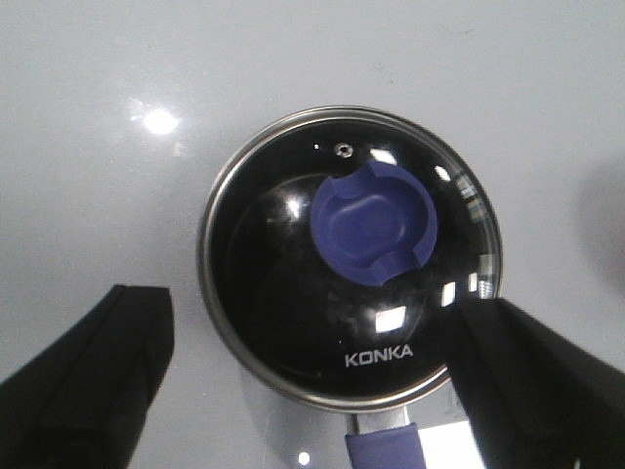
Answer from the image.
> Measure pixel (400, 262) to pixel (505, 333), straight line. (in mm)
128 mm
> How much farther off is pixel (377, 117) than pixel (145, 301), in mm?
197 mm
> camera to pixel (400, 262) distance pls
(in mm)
222 mm
